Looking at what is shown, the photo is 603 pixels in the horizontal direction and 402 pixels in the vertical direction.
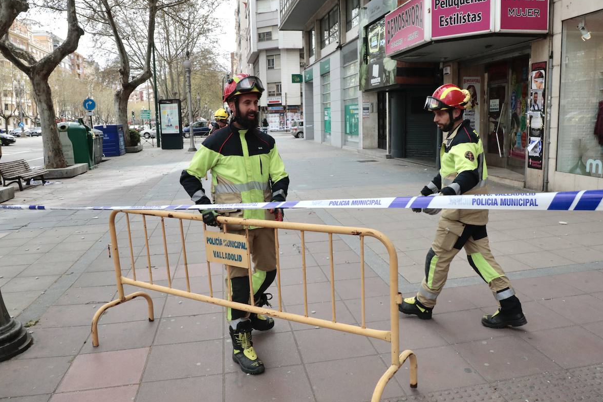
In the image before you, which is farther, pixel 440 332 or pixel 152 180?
pixel 152 180

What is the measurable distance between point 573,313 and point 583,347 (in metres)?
0.60

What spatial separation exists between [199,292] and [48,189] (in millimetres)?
10011

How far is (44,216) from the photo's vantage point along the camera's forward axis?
29.5 feet

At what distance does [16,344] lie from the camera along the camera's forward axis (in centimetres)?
361

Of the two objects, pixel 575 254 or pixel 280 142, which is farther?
pixel 280 142

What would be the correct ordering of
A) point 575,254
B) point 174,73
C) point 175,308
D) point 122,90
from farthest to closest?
point 174,73, point 122,90, point 575,254, point 175,308

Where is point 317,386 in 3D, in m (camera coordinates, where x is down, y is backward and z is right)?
(1.15, -3.02, 0.10)

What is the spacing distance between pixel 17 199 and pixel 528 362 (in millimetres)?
11641

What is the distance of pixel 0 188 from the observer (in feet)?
37.7

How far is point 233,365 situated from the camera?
10.9ft

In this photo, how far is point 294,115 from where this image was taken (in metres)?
60.2

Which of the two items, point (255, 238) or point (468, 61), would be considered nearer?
point (255, 238)

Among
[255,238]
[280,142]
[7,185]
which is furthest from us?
[280,142]

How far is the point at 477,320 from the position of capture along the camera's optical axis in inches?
151

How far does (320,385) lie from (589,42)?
27.1 feet

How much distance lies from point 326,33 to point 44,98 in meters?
14.7

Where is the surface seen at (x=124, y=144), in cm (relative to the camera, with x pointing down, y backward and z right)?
(-298, -2548, -925)

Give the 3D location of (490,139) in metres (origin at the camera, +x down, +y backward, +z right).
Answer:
(-1.65, -12.85, 5.03)

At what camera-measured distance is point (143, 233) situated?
7.32 metres

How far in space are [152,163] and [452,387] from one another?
60.4ft

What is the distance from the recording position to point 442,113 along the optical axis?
3.67 metres

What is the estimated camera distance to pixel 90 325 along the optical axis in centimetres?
408
